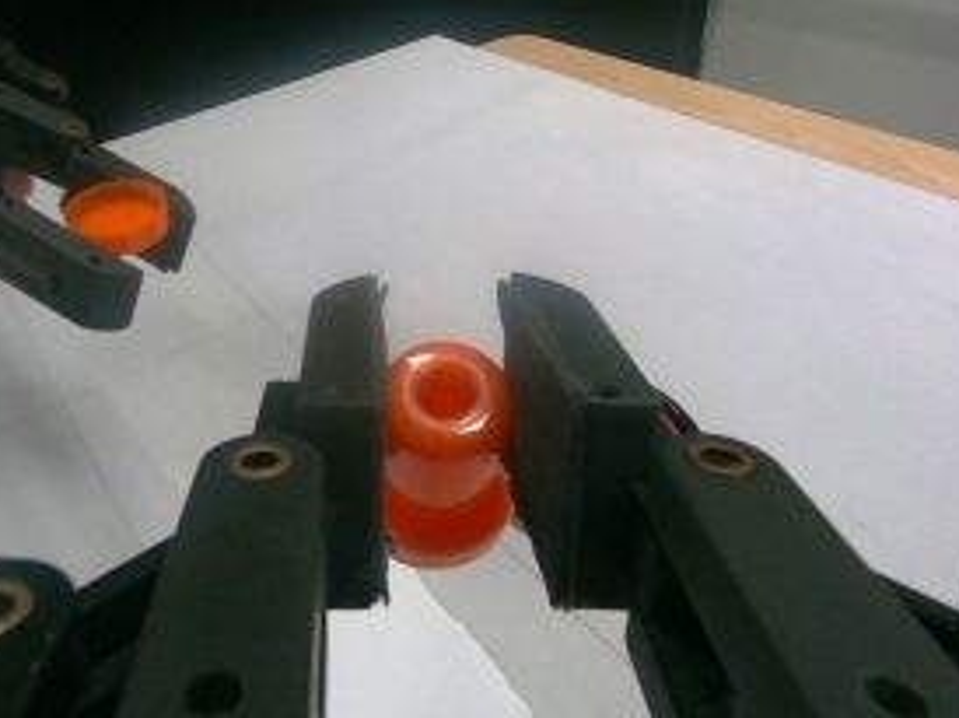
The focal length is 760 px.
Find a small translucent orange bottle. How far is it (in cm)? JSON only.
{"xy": [446, 495], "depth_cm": 9.7}
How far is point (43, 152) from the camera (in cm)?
22.2
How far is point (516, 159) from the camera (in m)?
0.441
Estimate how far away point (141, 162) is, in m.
0.487
